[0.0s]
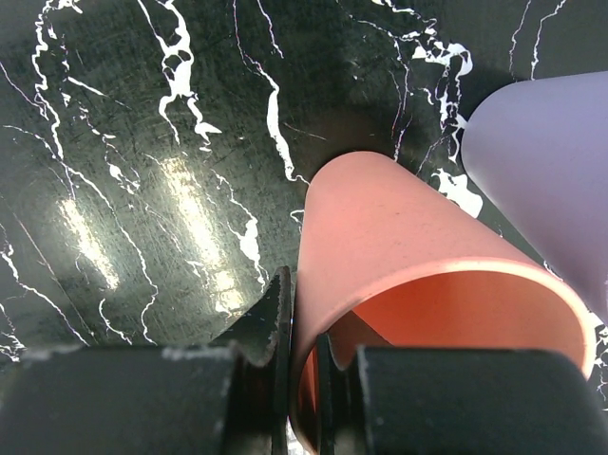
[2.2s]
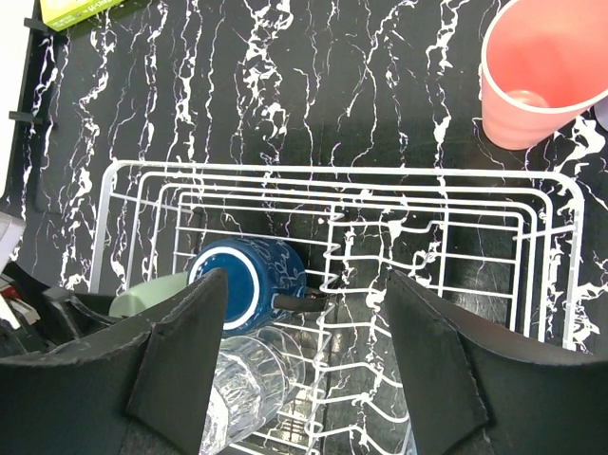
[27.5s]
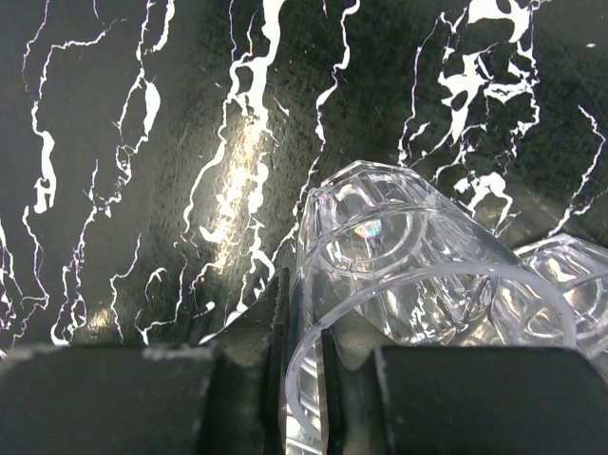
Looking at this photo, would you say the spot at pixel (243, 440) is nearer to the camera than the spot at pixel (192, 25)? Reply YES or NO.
YES
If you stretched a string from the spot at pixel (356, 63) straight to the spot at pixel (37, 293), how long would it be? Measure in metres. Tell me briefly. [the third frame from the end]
Somewhere around 0.239 meters.
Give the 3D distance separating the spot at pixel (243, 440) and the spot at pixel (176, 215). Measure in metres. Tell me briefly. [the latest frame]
~0.177 meters
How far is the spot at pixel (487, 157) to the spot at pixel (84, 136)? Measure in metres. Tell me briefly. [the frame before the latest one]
Just about 0.538 meters.
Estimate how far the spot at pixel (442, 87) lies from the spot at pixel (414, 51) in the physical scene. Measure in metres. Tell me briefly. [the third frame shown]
approx 0.022 meters
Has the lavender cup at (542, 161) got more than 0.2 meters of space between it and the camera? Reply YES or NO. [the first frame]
NO
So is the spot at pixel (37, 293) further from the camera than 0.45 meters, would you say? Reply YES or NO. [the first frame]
NO
